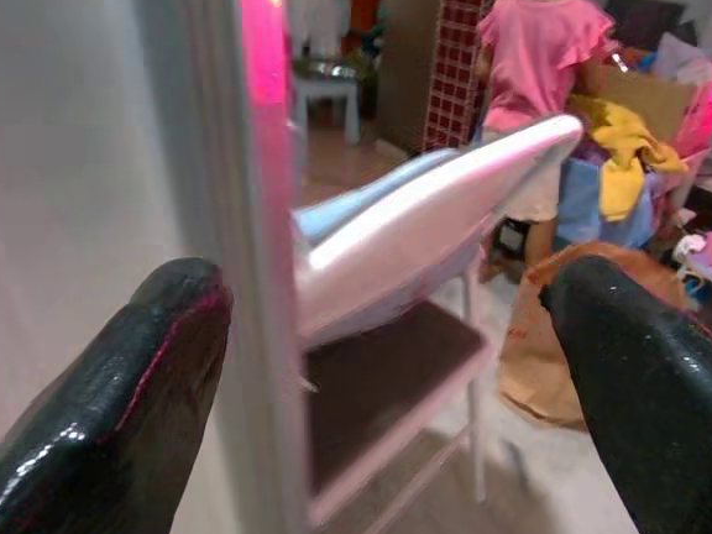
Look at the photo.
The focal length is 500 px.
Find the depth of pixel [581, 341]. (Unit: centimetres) 9.0 centimetres
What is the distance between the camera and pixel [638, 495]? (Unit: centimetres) 7.4 centimetres
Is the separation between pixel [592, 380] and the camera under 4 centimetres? nope
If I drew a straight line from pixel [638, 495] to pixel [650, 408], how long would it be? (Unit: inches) 0.6 inches
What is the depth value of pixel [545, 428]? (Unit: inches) 41.6 inches
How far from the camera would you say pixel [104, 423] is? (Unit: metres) 0.060 metres
